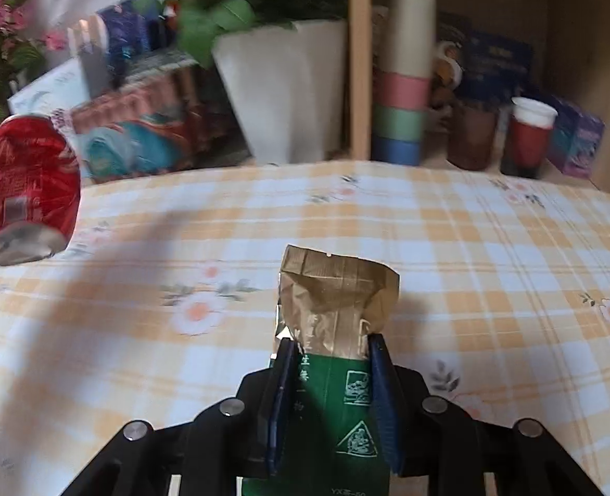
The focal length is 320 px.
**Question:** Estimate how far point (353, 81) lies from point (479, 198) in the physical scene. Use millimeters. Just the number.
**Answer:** 180

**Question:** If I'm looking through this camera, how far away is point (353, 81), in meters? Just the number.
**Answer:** 0.306

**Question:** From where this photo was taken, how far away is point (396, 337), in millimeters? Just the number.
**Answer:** 178

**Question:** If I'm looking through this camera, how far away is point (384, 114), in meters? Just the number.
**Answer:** 0.354

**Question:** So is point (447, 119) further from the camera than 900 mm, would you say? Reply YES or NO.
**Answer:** NO

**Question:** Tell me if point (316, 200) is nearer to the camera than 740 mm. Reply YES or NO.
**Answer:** YES

